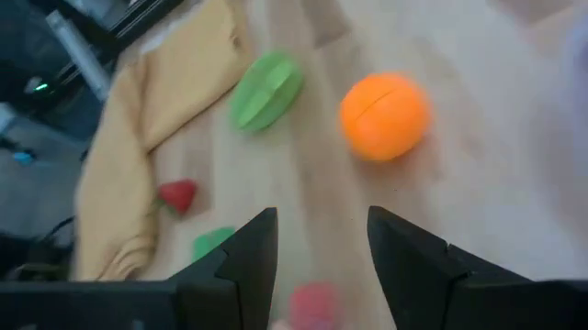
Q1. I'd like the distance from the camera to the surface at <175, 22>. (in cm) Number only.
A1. 48.5

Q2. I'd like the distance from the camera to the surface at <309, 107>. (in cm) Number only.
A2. 25.9

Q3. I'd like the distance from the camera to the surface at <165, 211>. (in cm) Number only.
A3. 30.4

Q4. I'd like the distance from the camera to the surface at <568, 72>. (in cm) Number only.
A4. 16.8

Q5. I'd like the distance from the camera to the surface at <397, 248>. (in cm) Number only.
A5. 8.1

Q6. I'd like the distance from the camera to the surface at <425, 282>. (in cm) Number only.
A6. 6.7

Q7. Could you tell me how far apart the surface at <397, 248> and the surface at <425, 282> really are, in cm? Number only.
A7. 1.4

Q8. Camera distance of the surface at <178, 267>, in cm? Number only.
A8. 26.5

